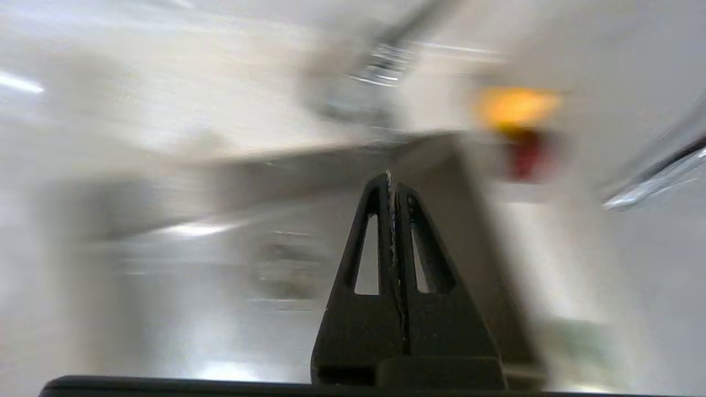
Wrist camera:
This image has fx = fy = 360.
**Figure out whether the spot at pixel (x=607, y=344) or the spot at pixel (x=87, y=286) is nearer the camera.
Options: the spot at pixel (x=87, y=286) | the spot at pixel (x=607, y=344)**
the spot at pixel (x=87, y=286)

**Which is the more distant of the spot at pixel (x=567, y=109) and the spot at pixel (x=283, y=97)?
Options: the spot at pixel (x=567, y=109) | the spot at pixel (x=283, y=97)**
the spot at pixel (x=567, y=109)

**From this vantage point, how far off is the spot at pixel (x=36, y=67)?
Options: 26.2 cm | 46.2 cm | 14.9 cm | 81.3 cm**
26.2 cm

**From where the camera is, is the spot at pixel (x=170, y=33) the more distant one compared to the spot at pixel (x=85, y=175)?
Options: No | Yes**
Yes

